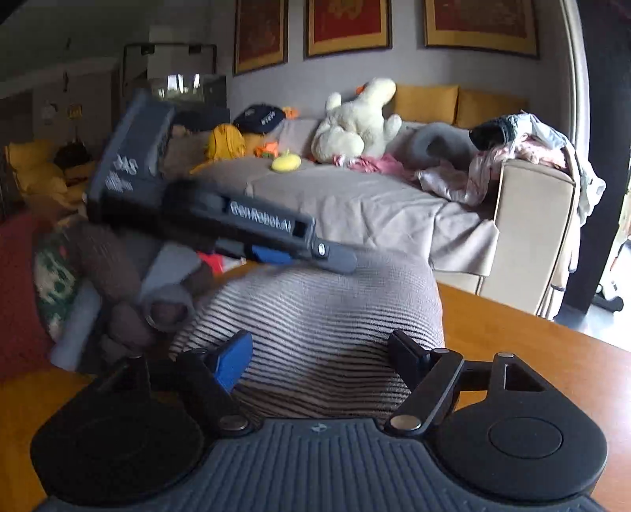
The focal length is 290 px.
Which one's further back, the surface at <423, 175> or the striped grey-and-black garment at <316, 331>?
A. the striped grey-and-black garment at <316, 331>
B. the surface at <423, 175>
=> B
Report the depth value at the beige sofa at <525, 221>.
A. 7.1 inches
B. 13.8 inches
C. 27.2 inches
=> C
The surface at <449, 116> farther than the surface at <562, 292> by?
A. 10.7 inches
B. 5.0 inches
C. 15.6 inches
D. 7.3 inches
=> C
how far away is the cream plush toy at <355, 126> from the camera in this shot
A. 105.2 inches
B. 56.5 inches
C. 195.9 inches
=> B
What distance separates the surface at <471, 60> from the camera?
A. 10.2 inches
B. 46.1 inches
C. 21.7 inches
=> B
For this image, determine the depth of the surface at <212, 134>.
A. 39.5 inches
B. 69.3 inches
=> B
